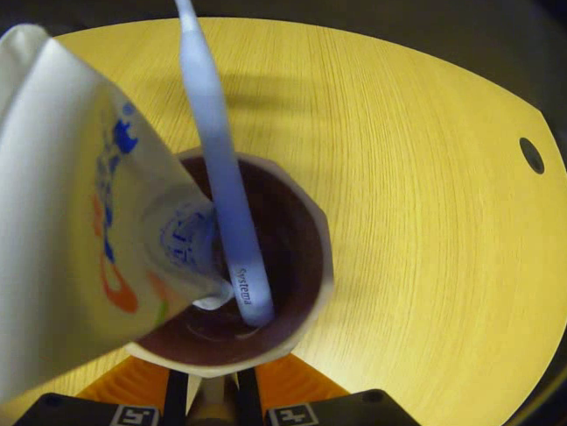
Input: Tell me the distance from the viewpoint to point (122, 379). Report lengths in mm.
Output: Approximately 72 millimetres.
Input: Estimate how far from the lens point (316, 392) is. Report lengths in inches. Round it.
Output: Approximately 3 inches.
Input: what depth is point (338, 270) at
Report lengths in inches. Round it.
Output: Approximately 7 inches.
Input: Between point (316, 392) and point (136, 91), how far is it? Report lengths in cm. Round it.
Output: Approximately 29 centimetres.
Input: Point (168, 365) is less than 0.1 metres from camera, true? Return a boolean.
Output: True
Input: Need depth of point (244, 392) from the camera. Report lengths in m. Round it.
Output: Approximately 0.08 metres.
